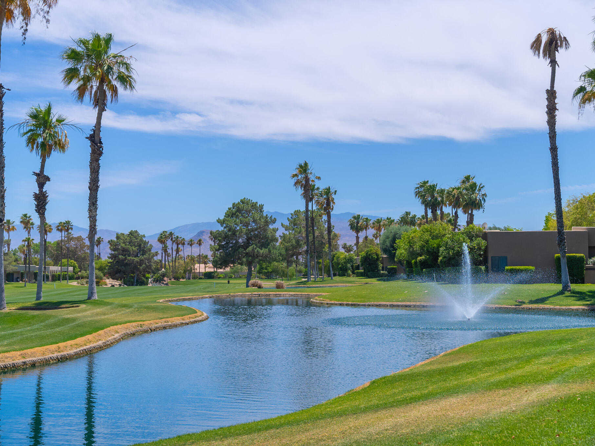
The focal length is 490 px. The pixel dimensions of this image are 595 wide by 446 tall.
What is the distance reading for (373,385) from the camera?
1333cm

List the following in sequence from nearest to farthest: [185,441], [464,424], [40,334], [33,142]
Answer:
[464,424] < [185,441] < [40,334] < [33,142]

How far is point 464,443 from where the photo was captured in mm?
6569

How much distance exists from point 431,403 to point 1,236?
22.1 meters

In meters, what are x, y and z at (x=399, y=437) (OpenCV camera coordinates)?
(1.57, 3.30, 7.45)

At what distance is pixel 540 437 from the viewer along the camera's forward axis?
6.37 metres

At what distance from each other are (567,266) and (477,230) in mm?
11494

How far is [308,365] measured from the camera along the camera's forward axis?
17.2m

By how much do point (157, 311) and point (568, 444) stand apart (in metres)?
28.3

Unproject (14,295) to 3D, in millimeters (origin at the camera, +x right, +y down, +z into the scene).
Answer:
(-29304, 7521, 51191)

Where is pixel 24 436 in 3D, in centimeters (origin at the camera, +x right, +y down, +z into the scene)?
(-594, 466, 1077)

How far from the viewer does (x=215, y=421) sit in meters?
11.6

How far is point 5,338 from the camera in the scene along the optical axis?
19.6m

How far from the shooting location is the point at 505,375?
10.9m

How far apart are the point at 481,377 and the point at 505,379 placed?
40.1 inches

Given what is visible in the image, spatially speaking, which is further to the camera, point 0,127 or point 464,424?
point 0,127

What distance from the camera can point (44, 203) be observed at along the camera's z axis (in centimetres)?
3266

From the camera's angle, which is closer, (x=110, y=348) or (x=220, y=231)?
(x=110, y=348)

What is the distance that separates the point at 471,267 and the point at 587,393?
44933mm

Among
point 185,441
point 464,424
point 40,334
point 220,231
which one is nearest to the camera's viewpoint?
point 464,424

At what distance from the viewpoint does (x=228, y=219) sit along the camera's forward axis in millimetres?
70006

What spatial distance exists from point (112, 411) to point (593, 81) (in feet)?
126

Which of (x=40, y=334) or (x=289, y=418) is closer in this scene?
(x=289, y=418)
